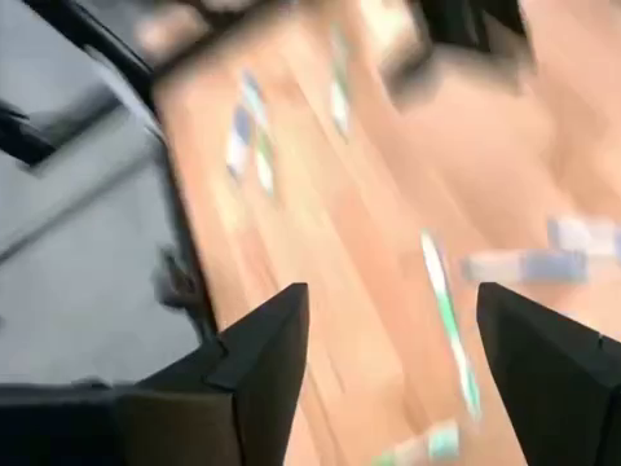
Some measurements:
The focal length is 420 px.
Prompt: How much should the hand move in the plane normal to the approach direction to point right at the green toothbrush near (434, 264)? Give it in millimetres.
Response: 71 mm right, 142 mm down

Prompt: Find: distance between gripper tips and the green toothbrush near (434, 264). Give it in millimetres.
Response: 357 mm

